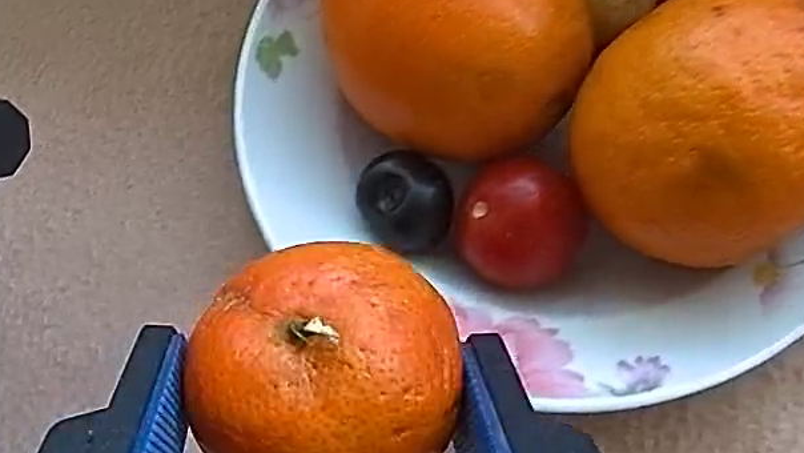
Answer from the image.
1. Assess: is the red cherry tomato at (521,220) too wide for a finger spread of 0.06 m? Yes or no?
no
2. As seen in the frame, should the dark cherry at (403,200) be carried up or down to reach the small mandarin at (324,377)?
down
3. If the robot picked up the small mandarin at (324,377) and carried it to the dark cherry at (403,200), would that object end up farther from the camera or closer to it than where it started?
farther
